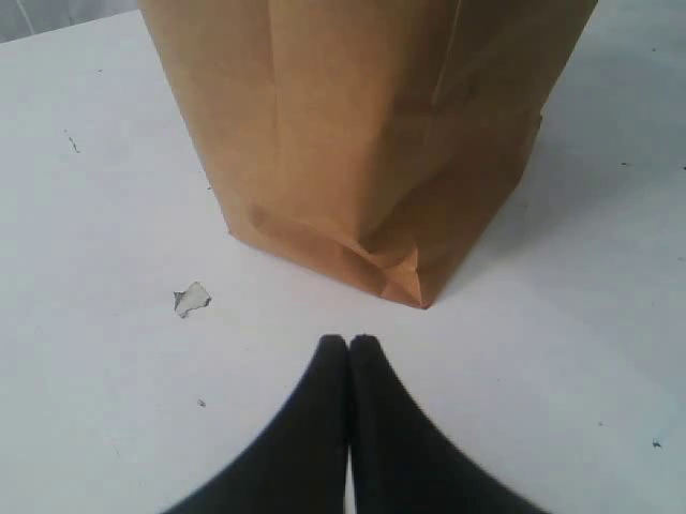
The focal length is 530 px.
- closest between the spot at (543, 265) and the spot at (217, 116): spot at (217, 116)
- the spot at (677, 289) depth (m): 0.261
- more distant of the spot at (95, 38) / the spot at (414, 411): spot at (95, 38)
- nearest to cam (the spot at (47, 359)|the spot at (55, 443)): spot at (55, 443)
